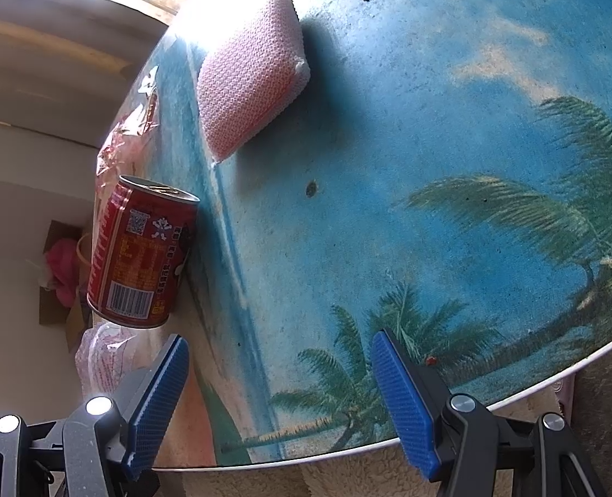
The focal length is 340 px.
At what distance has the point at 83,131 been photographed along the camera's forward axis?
1088mm

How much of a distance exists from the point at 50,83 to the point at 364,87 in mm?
1300

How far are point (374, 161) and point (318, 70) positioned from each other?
0.074m

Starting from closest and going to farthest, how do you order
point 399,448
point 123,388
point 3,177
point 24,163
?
point 123,388 < point 399,448 < point 3,177 < point 24,163

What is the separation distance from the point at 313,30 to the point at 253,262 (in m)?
0.148

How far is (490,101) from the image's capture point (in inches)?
4.18

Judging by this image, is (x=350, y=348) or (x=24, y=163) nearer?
(x=350, y=348)

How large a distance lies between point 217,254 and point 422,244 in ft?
0.431

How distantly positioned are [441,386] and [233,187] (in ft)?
0.548

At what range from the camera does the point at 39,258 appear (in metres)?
1.189

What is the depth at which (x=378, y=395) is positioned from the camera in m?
0.120

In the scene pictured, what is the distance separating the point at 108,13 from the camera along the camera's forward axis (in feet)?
2.286

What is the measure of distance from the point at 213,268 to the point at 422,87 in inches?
6.19

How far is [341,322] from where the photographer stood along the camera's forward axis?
0.137 meters

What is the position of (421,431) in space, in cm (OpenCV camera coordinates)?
(2.9, 4.4, 7.1)

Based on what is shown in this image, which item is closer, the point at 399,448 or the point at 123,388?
the point at 123,388

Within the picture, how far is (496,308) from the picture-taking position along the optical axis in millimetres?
97

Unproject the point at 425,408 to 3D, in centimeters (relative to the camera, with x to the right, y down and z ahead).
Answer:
(3.1, 4.0, 7.5)

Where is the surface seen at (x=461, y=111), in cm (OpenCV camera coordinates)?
(6.1, -5.3, 11.4)

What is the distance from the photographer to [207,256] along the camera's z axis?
0.213 meters

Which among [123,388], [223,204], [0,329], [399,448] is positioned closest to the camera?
[123,388]

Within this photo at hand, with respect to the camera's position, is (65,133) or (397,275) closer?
(397,275)

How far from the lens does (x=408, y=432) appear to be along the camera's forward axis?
0.255 feet
